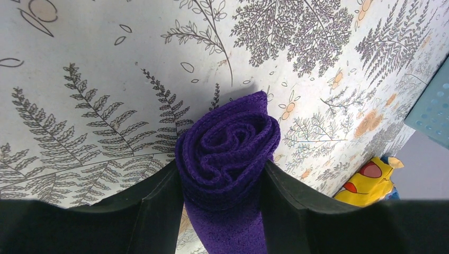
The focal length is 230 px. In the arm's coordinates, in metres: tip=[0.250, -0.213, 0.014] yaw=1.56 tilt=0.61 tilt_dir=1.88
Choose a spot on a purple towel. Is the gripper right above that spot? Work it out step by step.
Purple towel: at (226, 146)
Going straight down, the gripper lands at: (221, 159)
Error right in the image ≈ -0.004 m
Error up in the image ≈ 0.024 m
Image right, in the arm's axes = (cos(yaw), sin(yaw)) = (cos(1.56), sin(1.56)) = (0.011, 1.000)
Image up, in the arm's axes = (-sin(yaw), cos(yaw)) = (-1.000, 0.011)
Move = error right * image right + error up * image up = -0.004 * (0.011, 1.000) + 0.024 * (-1.000, 0.011) = (-0.024, -0.004) m
New position = tip + move = (0.250, -0.213) + (-0.024, -0.004) = (0.226, -0.217) m
Length of the move = sqrt((-0.024)^2 + (-0.004)^2) = 0.024 m
Lined up (within 0.02 m)? 0.024 >= 0.02, so no
